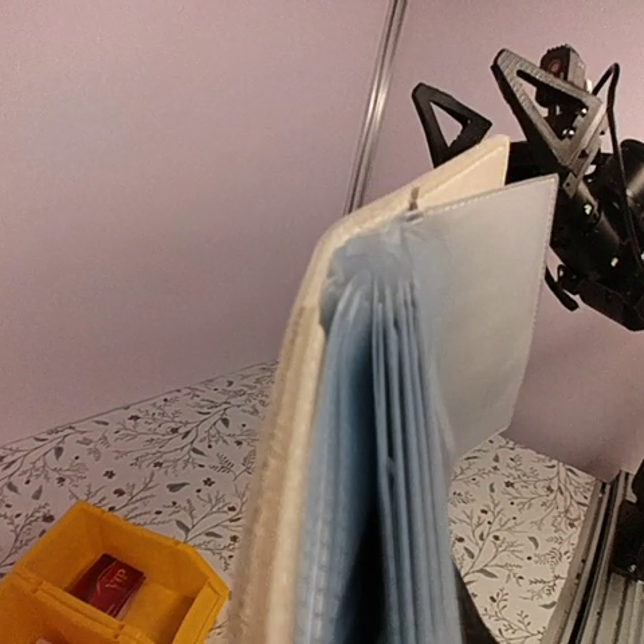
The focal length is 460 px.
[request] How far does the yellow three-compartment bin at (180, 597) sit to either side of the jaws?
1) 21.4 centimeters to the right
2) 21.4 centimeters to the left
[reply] 2
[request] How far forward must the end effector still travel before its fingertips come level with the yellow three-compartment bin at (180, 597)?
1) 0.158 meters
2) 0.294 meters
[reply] 1
